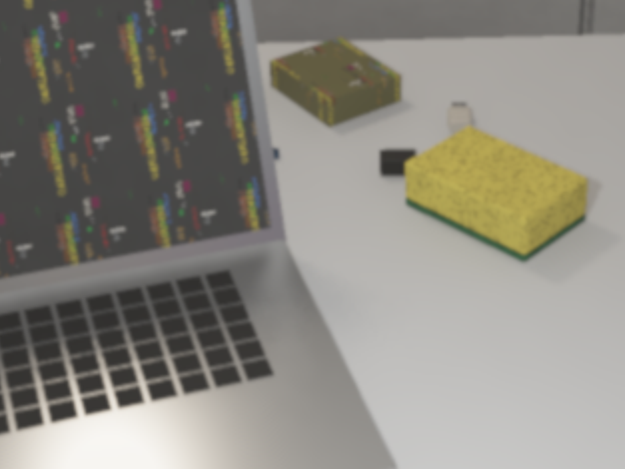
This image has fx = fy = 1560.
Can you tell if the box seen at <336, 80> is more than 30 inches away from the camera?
Yes
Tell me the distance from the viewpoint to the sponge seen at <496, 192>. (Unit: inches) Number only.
41
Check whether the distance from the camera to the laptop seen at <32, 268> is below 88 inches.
Yes
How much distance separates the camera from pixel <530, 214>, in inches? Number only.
40
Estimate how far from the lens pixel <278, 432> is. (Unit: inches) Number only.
35
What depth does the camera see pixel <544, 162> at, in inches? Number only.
42
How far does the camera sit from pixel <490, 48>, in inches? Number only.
50
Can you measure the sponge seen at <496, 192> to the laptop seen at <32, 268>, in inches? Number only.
12
